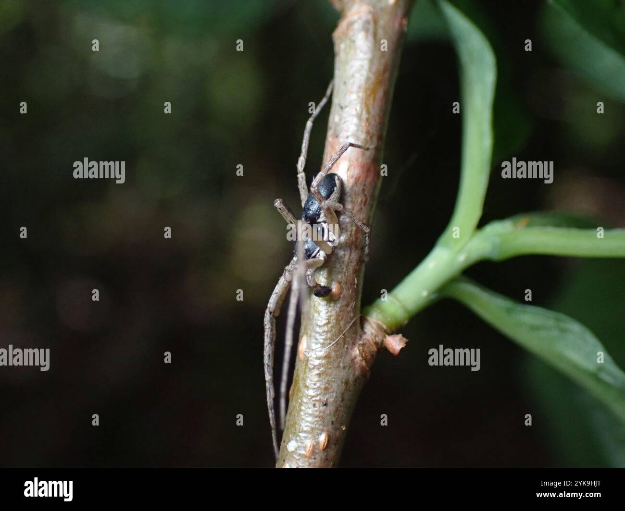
**Question:** From the camera, how far is the spider? Use mm. Tell me briefly.
**Answer:** 81 millimeters or so.

**Question:** Quick sanity check: the spot at x=611, y=268 more than 40 millimeters out from the camera? Return a boolean.
**Answer:** True

**Question:** Let me know the depth of the spot at x=357, y=136. Use mm. Tell me briefly.
**Answer:** 80 millimeters.

**Question:** Along the viewing direction, how far away is the spot at x=440, y=136? Use mm. Tell me briefly.
**Answer:** It's roughly 119 millimeters from the lens.

**Question:** Is the spot at x=434, y=72 out past 200 millimeters from the camera? Return a boolean.
**Answer:** False

**Question:** How far is the spot at x=357, y=136 located from the spot at x=611, y=268? Use mm. Tell me briefly.
**Answer:** About 47 millimeters, straight-line.

